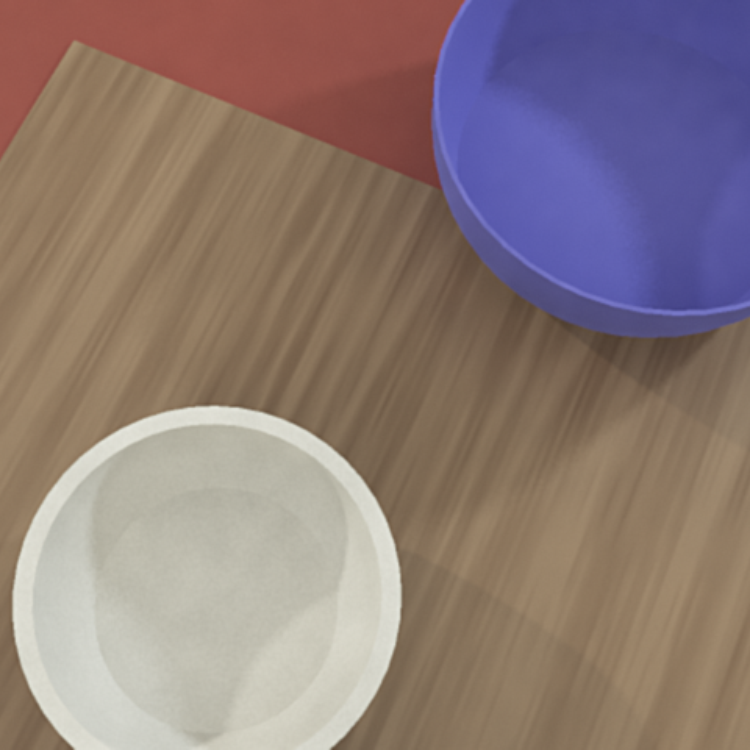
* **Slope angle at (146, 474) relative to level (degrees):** 61°
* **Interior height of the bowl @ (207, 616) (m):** 0.02 metres
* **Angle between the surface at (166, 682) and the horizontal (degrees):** 0°
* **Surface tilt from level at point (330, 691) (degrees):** 57°
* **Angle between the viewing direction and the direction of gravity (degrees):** 19°
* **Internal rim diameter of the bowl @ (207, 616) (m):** 0.07 metres
